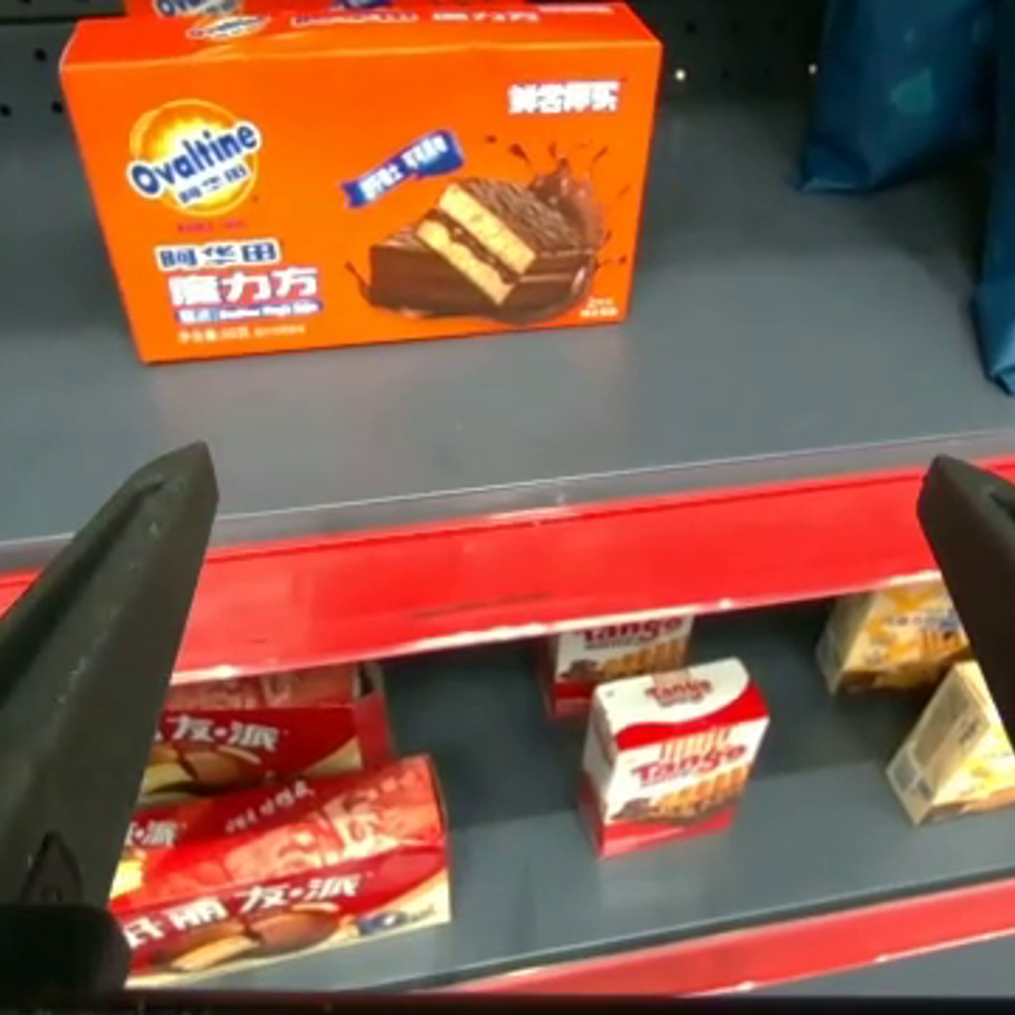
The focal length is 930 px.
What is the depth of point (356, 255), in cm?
31.8
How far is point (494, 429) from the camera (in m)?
0.307
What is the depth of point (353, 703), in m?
0.603
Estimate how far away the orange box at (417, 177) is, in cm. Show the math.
Real span ~ 18.0 cm
Edges: (93, 191), (648, 168)
Apparent span = sqrt((648 - 93)**2 + (191 - 168)**2) = 555 px
Depth = focal length * real span / apparent span = 930 * 18.0 / 555 = 30.2 cm
